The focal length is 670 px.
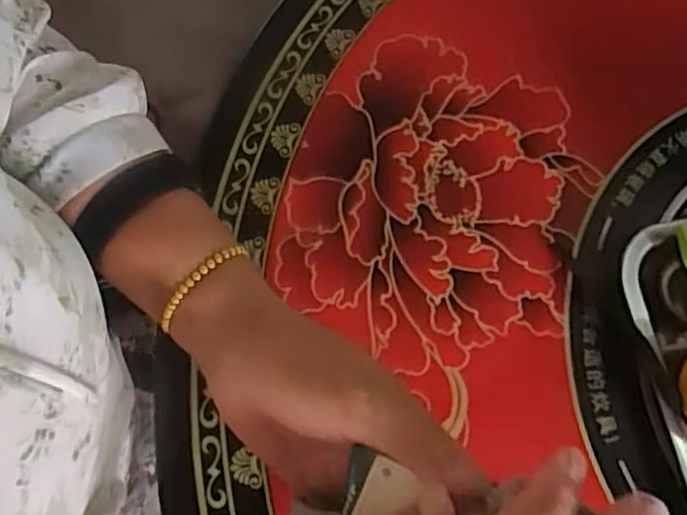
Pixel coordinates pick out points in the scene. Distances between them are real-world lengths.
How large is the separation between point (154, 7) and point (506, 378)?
0.971m

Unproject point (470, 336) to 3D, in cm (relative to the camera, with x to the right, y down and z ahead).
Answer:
(8.3, 5.0, 47.6)

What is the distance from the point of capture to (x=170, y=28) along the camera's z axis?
1.162 metres

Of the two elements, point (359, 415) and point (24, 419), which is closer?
point (24, 419)

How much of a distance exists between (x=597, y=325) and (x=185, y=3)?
962mm

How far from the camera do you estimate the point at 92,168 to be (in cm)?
30.9

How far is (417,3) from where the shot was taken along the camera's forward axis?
0.513 meters

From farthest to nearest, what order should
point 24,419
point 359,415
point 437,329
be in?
1. point 437,329
2. point 359,415
3. point 24,419

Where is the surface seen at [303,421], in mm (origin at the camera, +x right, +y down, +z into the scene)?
(-18, 67, 288)

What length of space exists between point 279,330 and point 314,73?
257mm

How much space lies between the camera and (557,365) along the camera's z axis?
48.3 centimetres

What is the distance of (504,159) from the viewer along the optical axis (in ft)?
1.655

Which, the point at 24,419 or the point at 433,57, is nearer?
the point at 24,419

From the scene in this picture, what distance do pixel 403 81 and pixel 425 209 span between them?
0.100 meters

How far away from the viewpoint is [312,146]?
481 millimetres

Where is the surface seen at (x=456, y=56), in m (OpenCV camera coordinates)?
(0.084, -0.154, 0.511)

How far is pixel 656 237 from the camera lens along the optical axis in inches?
19.07

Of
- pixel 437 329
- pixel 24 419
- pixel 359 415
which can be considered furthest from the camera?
pixel 437 329

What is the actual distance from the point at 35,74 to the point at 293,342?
17.9 centimetres

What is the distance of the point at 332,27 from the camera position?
1.641 feet

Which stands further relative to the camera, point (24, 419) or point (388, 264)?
point (388, 264)

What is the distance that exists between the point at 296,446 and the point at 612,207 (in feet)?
1.020

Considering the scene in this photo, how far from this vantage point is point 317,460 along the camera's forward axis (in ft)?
1.066
